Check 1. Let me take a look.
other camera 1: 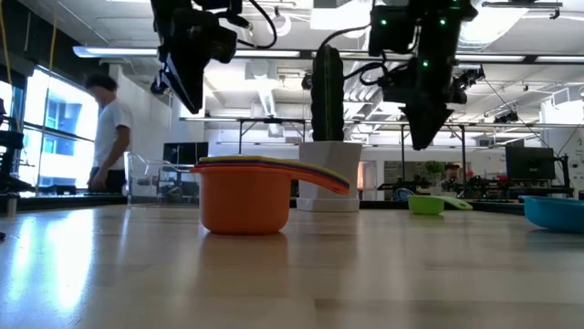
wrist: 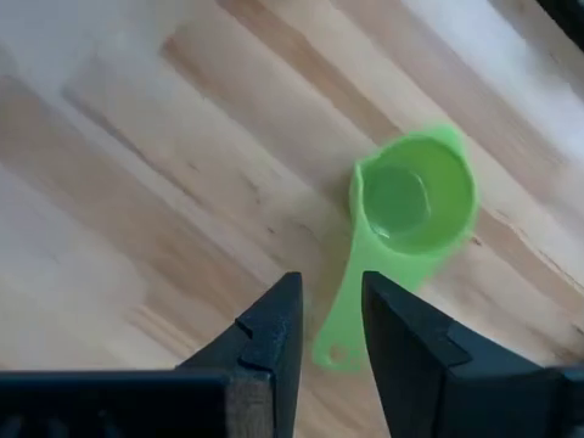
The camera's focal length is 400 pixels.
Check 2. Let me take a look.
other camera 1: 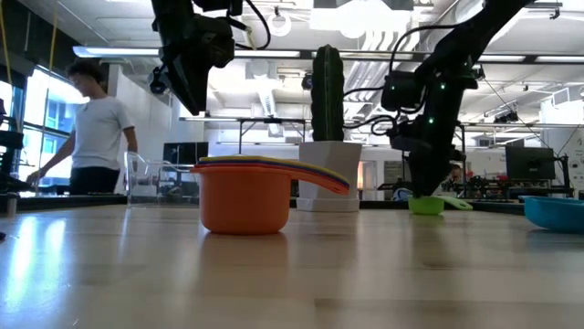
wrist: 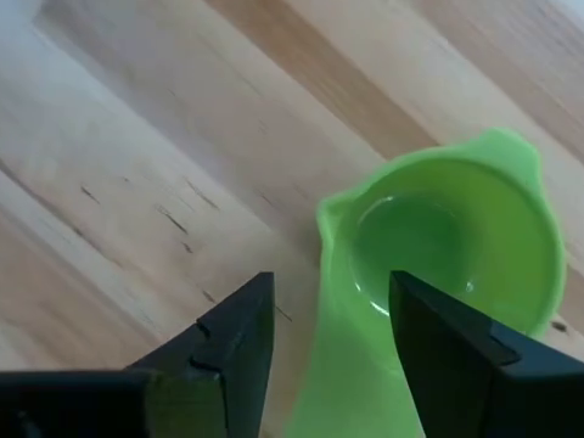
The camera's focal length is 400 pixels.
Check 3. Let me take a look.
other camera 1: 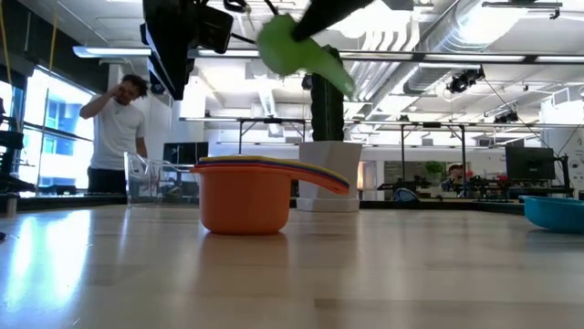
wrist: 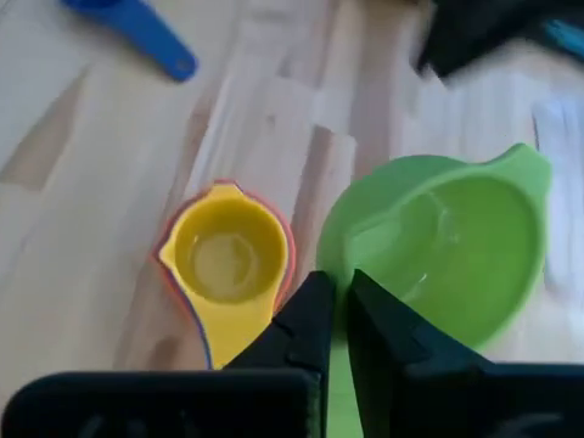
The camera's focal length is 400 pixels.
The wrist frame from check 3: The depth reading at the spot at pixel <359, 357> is 8 centimeters.
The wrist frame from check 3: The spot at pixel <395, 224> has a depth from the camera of 14 centimeters.
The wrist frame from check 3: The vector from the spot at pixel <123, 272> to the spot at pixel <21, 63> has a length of 19 centimeters.
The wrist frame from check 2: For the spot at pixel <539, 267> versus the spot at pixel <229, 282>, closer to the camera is the spot at pixel <539, 267>.
